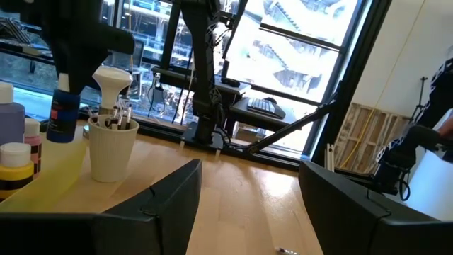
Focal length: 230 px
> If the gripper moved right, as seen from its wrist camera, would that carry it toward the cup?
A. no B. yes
A
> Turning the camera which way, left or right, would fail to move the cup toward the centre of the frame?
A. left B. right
B
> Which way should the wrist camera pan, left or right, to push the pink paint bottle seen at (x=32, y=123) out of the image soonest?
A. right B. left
A
